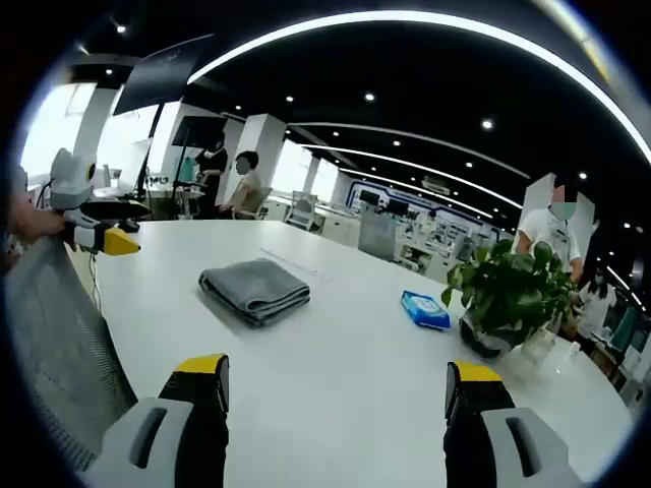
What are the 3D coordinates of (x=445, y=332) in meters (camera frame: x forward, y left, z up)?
(0.493, -0.298, -0.196)

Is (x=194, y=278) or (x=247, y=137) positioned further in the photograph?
(x=247, y=137)

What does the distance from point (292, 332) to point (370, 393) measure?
6.59 inches

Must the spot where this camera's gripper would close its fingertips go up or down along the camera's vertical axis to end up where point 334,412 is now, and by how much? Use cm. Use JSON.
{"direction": "down", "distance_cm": 12.9}

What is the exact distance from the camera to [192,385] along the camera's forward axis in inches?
2.59

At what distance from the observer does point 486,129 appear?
2385 millimetres

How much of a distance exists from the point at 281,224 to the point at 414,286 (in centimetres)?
90.9

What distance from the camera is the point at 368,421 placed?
20.6 cm

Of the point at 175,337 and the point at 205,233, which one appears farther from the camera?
the point at 205,233

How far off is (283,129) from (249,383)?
5478 mm

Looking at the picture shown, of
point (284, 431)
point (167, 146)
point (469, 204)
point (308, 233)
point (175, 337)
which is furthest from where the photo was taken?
point (469, 204)

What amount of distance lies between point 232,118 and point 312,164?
2521 millimetres

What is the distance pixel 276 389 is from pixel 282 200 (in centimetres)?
377.3

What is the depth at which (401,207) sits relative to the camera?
5319 mm

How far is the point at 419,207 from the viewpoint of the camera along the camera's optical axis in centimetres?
533.0

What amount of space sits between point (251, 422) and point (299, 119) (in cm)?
532.7

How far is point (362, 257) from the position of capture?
1.070 meters

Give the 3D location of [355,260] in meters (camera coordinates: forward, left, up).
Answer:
(0.975, -0.102, -0.006)

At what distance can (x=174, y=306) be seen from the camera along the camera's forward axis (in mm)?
293

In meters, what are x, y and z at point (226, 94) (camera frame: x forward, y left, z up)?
(3.100, 2.253, 3.498)

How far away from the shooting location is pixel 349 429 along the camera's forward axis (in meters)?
0.189

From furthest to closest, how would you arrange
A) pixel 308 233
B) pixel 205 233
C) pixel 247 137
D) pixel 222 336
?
pixel 247 137 → pixel 308 233 → pixel 205 233 → pixel 222 336

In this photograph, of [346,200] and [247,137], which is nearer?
[247,137]

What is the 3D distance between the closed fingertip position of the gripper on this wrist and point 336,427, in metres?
0.150

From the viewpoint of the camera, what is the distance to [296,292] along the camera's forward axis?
0.430m

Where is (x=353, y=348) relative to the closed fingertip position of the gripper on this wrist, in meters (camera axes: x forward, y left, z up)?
(0.225, -0.024, -0.100)

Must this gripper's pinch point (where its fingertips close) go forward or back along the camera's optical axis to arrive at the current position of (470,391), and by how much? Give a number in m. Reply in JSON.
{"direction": "back", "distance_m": 0.063}
